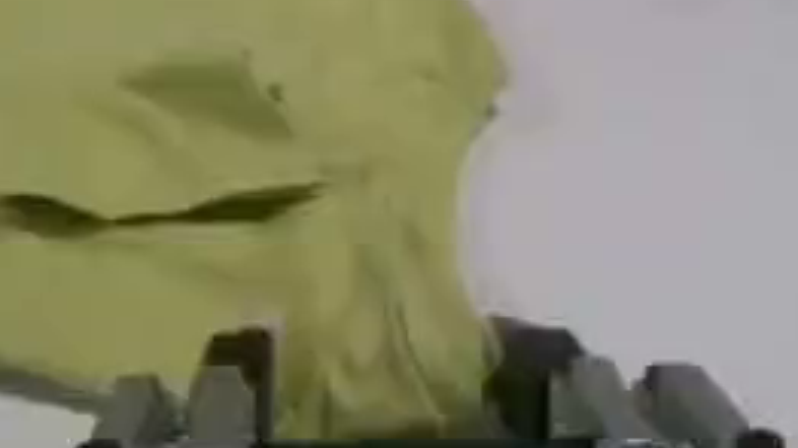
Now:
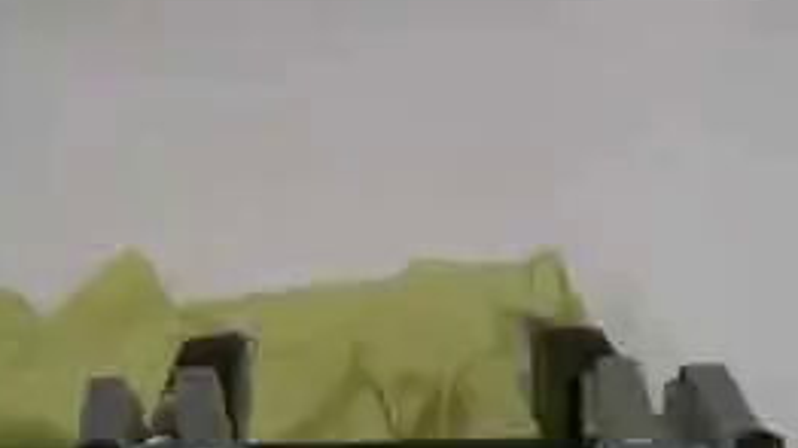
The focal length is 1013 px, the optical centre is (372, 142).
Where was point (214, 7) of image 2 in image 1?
out of view
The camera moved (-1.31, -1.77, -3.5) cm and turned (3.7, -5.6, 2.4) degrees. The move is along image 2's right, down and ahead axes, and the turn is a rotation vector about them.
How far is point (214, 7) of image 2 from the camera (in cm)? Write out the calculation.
Same point in image 1: out of view, so can't triangulate
Estimated depth: about 59.1 cm
